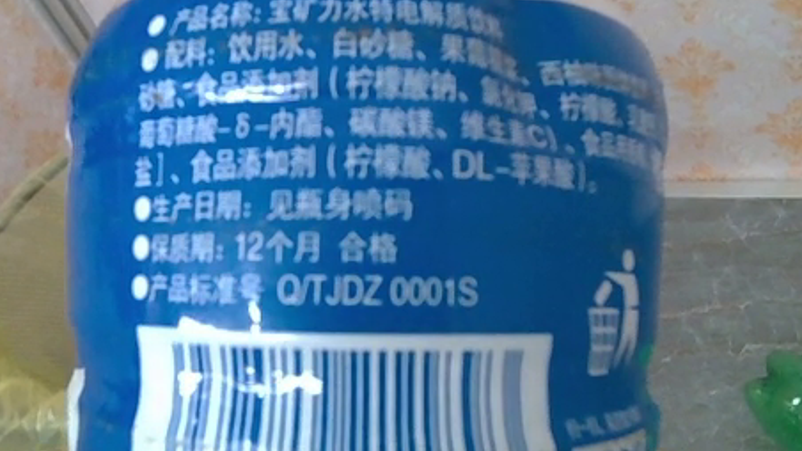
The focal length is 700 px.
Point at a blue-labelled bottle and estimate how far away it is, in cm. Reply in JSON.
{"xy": [366, 203], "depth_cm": 5.2}
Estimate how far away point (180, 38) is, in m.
0.06
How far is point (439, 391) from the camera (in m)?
0.05
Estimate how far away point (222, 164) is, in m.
0.05
